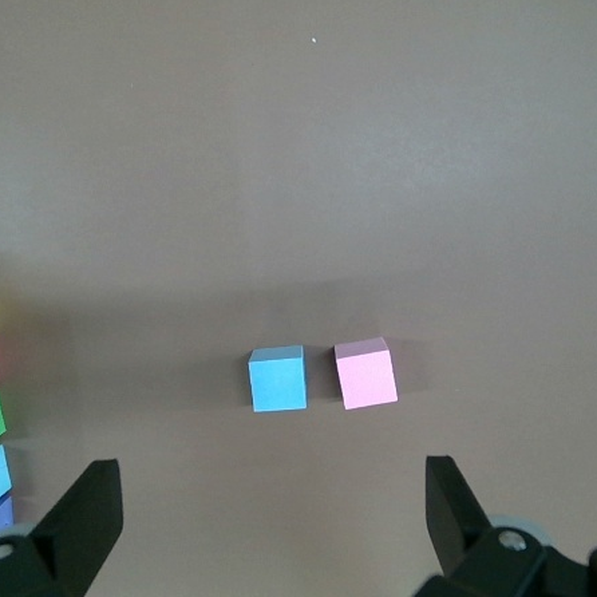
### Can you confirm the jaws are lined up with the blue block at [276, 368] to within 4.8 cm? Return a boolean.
false

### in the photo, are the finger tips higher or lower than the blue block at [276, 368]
lower

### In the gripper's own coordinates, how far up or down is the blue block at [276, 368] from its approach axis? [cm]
9 cm down

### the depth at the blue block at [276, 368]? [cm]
approximately 59 cm

